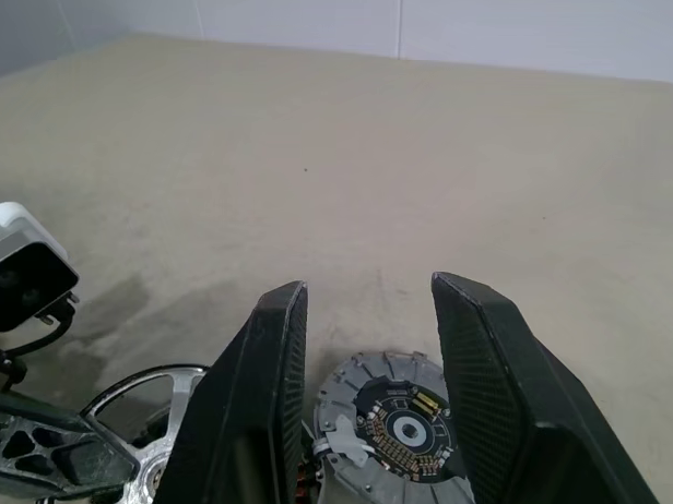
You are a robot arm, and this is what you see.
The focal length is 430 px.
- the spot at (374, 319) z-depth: 266 millimeters
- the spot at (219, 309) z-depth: 277 millimeters
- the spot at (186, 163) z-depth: 415 millimeters
